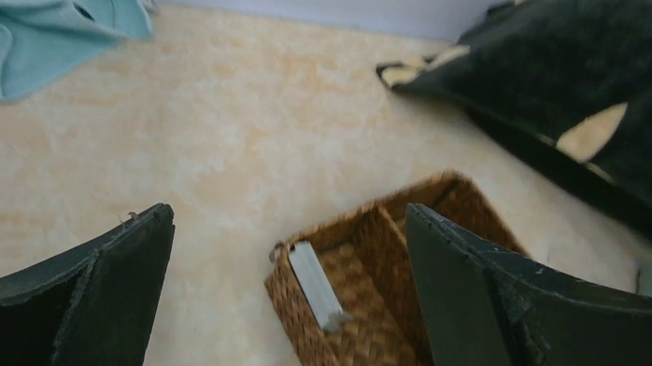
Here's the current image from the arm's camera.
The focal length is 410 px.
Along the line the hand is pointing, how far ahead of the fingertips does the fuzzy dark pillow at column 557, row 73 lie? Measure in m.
Along the gripper's pointing direction, the fuzzy dark pillow at column 557, row 73 lies ahead of the fingertips by 0.255 m.
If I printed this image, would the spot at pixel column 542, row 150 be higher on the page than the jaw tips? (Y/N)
Y.
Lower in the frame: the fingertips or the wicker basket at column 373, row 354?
In the frame, the wicker basket at column 373, row 354 appears lower than the fingertips.
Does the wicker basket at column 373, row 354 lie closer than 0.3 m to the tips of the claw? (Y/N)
Y
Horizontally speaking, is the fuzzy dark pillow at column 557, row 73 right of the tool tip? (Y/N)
Y
